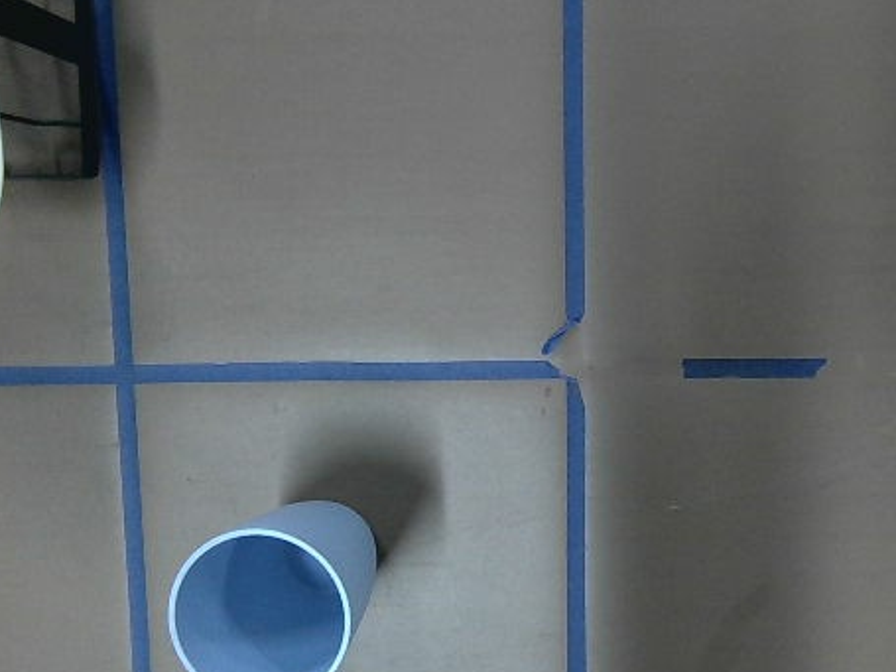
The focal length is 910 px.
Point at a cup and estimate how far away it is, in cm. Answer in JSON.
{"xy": [268, 602], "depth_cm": 46.4}
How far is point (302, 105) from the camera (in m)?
0.47
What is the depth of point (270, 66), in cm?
46.6
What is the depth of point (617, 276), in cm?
47.2
